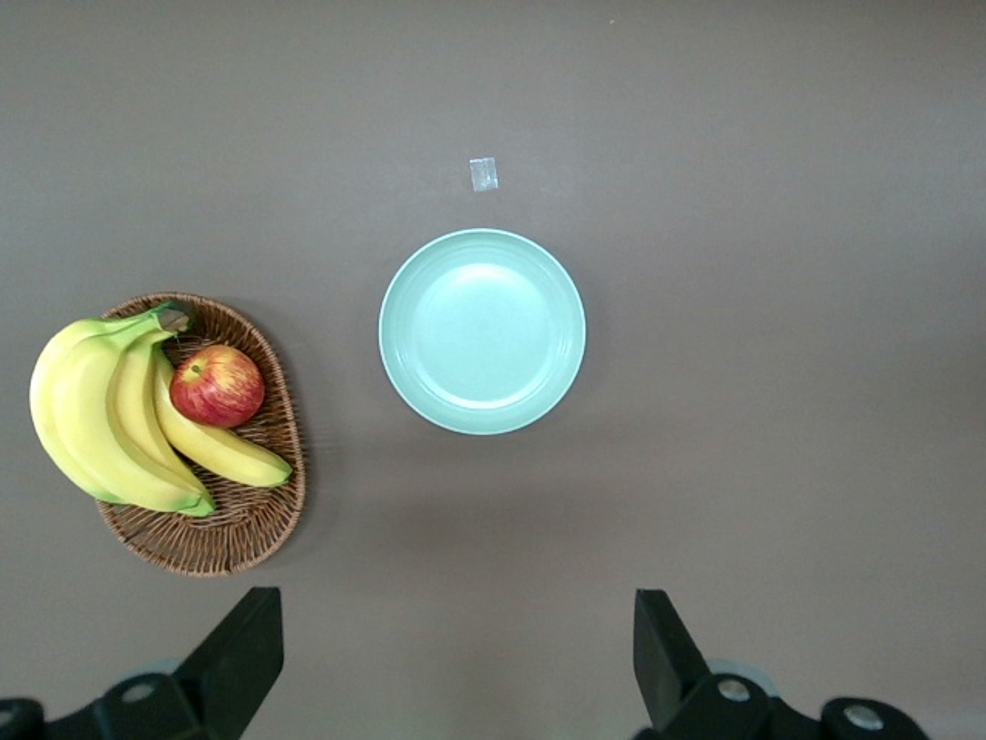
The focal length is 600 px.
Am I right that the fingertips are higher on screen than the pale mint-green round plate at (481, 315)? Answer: no
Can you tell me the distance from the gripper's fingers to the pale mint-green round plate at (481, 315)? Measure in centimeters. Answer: approximately 44.2 cm
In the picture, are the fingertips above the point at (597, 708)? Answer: yes
